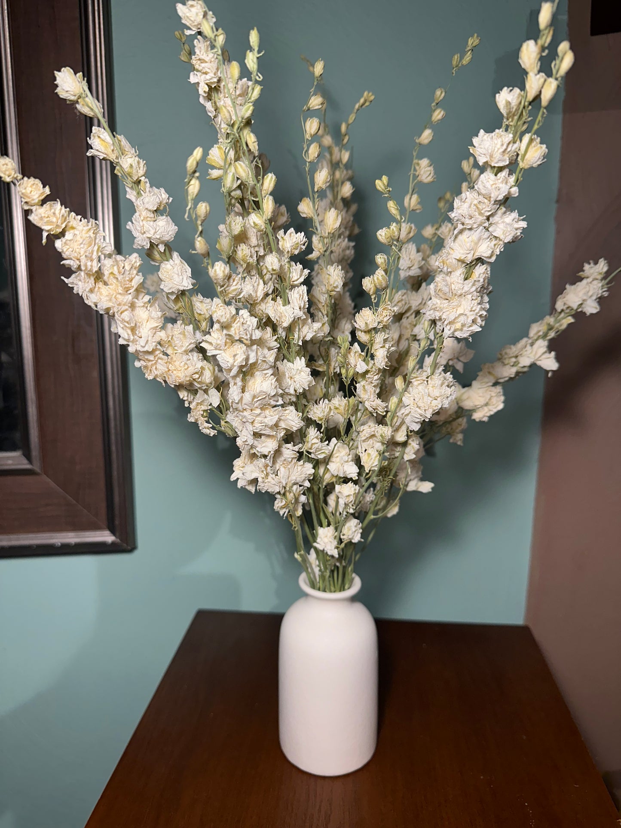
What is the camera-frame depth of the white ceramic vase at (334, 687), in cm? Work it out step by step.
Edges: (304, 573), (304, 771)
Actual span across the line of sight ≈ 25.2 cm
Apparent span = 771 - 573 = 198 px
Focal length ≈ 630 px
Distance = focal length × actual span / apparent span = 630 × 25.2 / 198 = 80.2 cm
